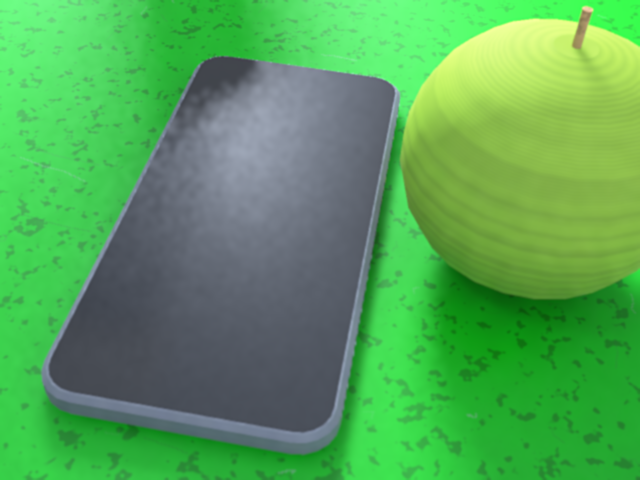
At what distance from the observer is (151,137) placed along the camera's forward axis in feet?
0.943

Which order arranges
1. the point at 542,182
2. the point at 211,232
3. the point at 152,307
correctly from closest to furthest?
the point at 542,182, the point at 152,307, the point at 211,232

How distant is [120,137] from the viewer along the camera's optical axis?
287 millimetres

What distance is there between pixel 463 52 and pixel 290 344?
89 millimetres

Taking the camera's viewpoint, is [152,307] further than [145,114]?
No

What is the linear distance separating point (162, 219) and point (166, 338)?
1.78 inches

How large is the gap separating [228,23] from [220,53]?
0.076 feet

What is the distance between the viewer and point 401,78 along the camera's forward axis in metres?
0.321

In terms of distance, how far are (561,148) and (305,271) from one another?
0.079 meters

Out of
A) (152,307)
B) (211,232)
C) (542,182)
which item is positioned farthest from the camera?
(211,232)

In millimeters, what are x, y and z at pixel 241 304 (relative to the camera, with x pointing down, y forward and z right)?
(17, 225, -21)

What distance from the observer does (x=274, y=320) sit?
0.221m

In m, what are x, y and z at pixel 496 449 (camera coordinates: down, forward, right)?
(0.052, 0.206, 0.044)

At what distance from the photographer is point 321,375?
0.209 meters

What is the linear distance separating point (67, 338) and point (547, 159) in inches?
5.01

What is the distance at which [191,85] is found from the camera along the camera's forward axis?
0.973ft

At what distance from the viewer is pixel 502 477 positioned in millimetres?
201

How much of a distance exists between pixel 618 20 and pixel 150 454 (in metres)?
0.277

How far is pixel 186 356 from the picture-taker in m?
0.211

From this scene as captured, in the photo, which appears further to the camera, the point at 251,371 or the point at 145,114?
the point at 145,114

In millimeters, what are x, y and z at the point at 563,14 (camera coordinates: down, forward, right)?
(-98, 363, 106)

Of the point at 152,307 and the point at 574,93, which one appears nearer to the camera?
the point at 574,93

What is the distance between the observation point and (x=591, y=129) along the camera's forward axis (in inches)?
7.60
